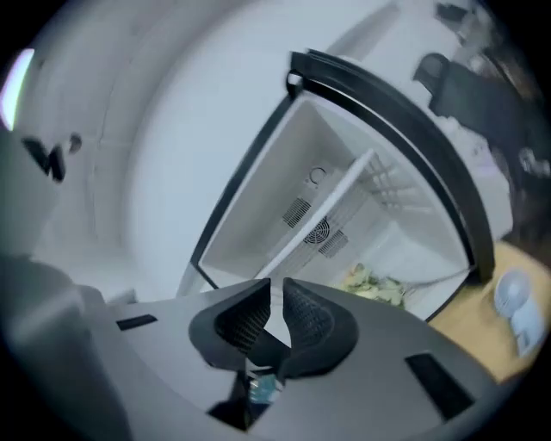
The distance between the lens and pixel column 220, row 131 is 61.3 centimetres.
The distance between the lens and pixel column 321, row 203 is 34.6 centimetres.
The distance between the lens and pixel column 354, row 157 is 20.2 centimetres.
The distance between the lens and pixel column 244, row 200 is 21.4 centimetres.
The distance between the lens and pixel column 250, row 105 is 54.9 centimetres.
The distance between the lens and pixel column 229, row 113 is 58.5 centimetres.
